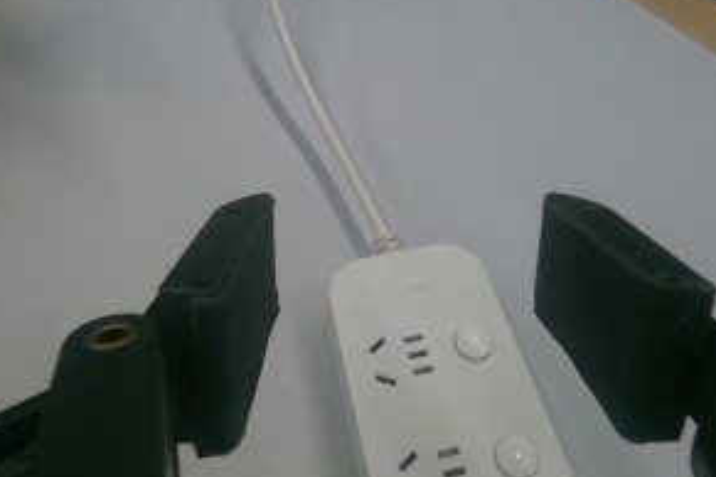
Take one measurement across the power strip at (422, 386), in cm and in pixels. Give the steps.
Real size ≈ 6.4 cm
Edge pixels: (352, 402), (523, 364)
Size in pixels = √((523 − 352)² + (402 − 364)²) = 175 px
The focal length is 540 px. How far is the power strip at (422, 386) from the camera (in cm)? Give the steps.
Depth = focal length × real size ÷ size in pixels = 540 × 6.4 ÷ 175 = 19.7 cm
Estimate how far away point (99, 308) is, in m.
0.239
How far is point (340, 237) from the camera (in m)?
0.265
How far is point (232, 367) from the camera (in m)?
0.072
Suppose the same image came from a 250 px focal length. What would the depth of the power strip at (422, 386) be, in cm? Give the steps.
Depth = focal length × real size ÷ size in pixels = 250 × 6.4 ÷ 175 = 9.1 cm
